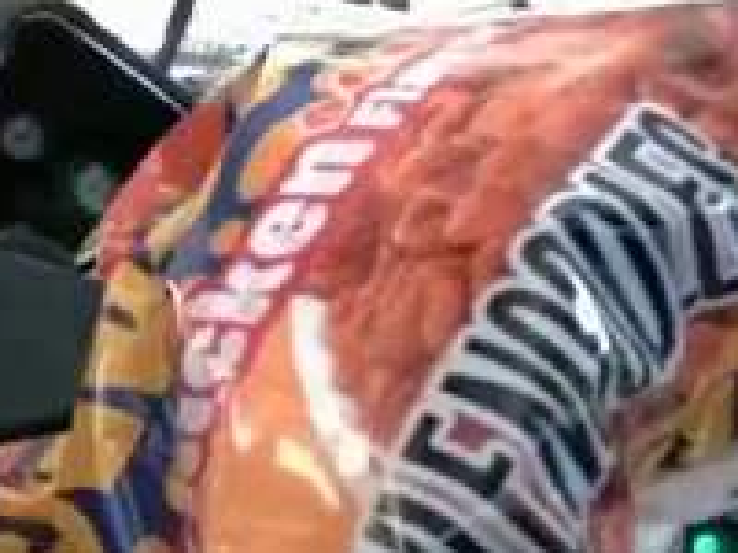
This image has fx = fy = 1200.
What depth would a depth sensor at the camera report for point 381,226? About 7.9 cm.
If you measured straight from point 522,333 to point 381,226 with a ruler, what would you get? About 1.2 cm.
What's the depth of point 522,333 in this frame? About 7.3 cm.
